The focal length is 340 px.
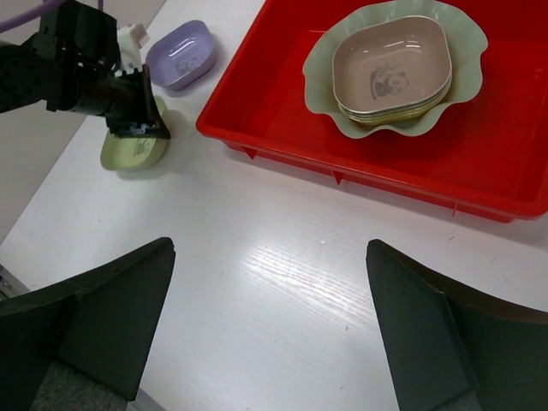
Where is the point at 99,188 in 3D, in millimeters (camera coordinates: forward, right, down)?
(623, -339, -27)

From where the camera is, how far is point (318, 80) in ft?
1.505

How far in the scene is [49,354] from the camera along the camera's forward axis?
70 mm

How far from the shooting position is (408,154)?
0.440 metres

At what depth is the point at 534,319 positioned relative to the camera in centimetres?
6.1

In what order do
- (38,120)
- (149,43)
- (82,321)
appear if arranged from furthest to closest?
(149,43) → (38,120) → (82,321)

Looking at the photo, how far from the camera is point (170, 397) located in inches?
16.81

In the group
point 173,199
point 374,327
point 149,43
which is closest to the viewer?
point 374,327

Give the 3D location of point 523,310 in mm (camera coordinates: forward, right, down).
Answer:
(73, 53, 24)

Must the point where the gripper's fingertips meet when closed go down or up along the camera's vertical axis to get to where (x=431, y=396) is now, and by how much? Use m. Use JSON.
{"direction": "down", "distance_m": 0.031}

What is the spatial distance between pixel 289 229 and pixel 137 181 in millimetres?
310

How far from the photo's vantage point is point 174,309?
0.473 meters

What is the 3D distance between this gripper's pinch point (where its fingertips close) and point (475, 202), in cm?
26.1

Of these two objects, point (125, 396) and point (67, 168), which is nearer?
point (125, 396)

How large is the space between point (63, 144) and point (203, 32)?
14.85 inches

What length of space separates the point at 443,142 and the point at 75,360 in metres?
0.450

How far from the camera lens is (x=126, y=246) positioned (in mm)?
547

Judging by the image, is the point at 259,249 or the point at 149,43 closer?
the point at 259,249

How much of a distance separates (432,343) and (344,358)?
32.6 cm

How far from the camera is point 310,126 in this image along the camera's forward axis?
20.12 inches

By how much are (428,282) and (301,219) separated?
1.205ft

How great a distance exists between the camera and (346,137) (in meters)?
0.482

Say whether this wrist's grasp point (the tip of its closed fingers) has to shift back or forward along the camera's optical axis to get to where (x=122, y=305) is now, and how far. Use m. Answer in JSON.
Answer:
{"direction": "back", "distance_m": 0.047}

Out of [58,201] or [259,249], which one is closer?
[259,249]

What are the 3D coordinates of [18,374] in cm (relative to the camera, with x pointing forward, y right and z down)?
(6.3, -5.0, 3.3)

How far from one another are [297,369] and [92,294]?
35.3 cm

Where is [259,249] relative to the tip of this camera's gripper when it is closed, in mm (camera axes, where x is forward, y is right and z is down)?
(315, -25, 45)
